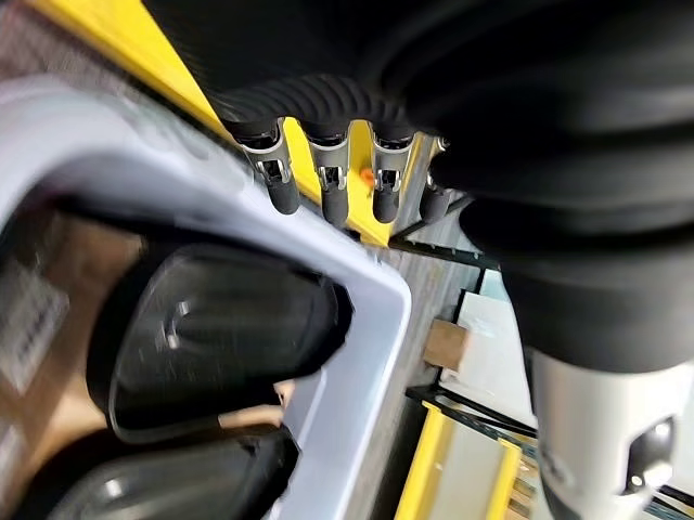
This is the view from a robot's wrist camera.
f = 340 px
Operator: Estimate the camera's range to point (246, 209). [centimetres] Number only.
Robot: 20.1
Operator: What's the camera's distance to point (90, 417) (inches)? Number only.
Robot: 8.2
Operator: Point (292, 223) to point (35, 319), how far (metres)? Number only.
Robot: 0.183
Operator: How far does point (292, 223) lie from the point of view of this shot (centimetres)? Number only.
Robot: 23.2
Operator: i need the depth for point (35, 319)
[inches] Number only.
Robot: 8.9
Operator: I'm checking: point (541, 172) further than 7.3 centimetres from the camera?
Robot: No
